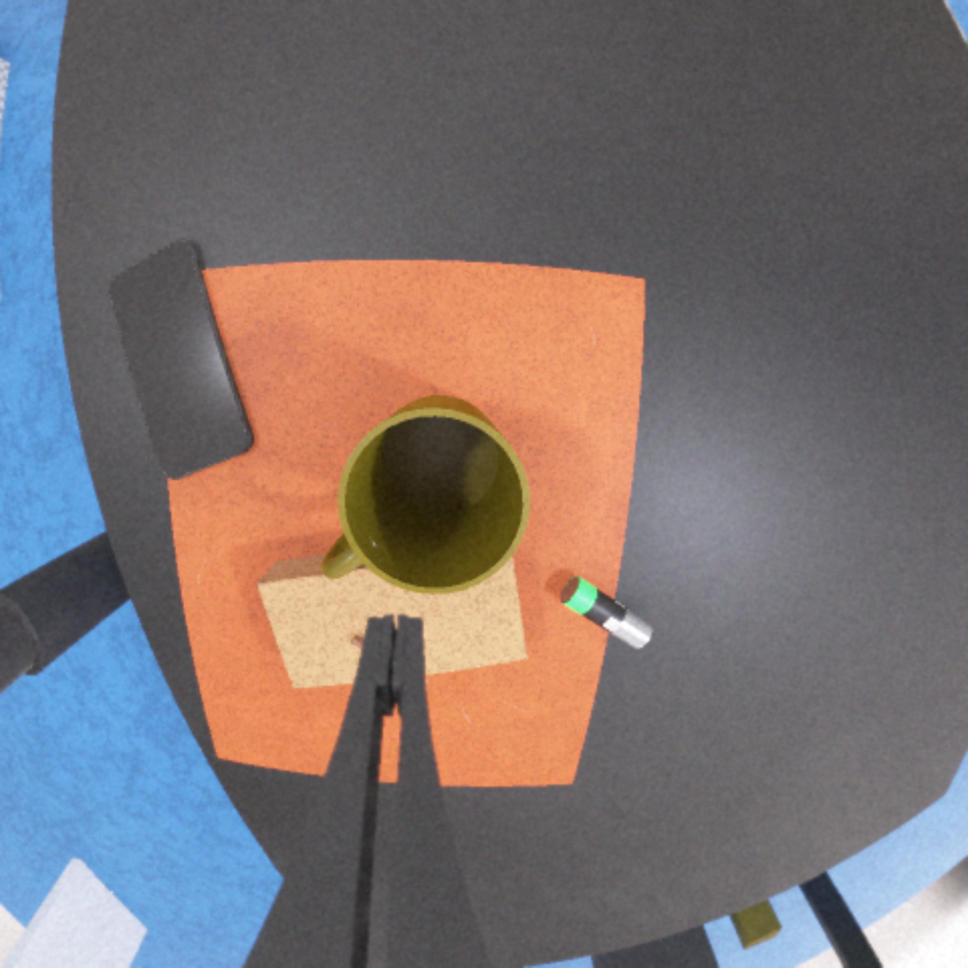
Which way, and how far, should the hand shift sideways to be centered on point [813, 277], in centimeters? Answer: Approximately 28.1 centimeters right.
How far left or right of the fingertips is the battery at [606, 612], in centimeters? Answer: 11.6 centimeters right, more or less.
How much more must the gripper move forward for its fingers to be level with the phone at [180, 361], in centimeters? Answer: Around 21.6 centimeters to go.
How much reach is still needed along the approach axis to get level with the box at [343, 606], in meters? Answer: Looks like 0.123 meters.
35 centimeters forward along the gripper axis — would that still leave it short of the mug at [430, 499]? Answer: No
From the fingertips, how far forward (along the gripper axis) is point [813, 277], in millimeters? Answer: About 254 millimeters along the axis.
